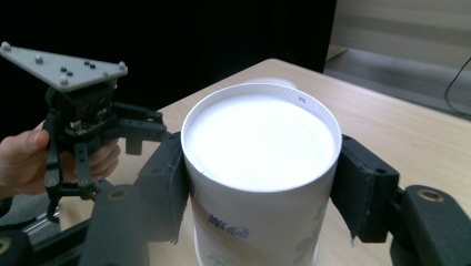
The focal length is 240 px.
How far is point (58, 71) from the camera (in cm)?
19.4
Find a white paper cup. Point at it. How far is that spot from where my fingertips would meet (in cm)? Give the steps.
Where the fingertips would meet: pixel (254, 146), depth ≈ 11.2 cm
White paper cup: pixel (262, 135), depth ≈ 8.6 cm
Forward = object depth − fingertip depth = 8.6 − 11.2 = -2.6 cm
Right of the fingertips ≈ 0.1 cm
Down from the fingertips ≈ -0.5 cm
Total distance = √(forward² + right² + down²) = √((-2.6)² + 0.1² + (-0.5)²) = 2.6 cm
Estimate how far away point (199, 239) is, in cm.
9.7
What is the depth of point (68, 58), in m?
0.209
